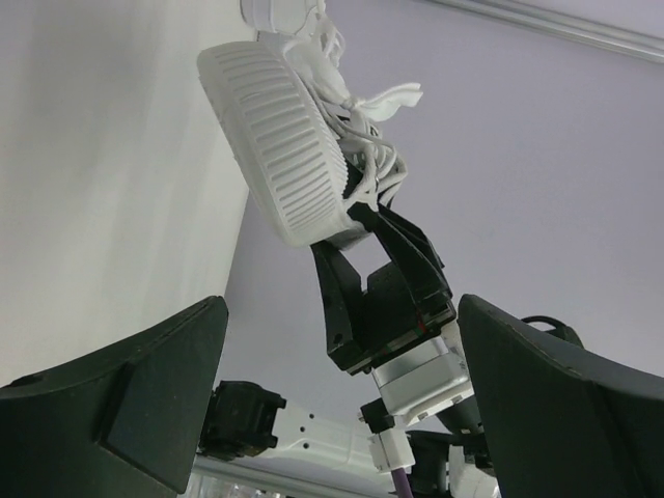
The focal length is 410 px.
Operator: What is the Euclidean distance between pixel (x=590, y=79) and pixel (x=311, y=236) in inches? Digits only.
Robot: 33.6
Operator: is pixel (x=590, y=79) closer than 20 inches to the camera
Reply YES or NO.
Robot: NO.
Operator: What's the z-distance of pixel (x=19, y=239) from the camera in inches? Digits only.
Robot: 8.9
Operator: What's the extra depth of pixel (x=464, y=70) beyond pixel (x=311, y=236) in inches? Digits only.
Robot: 23.4
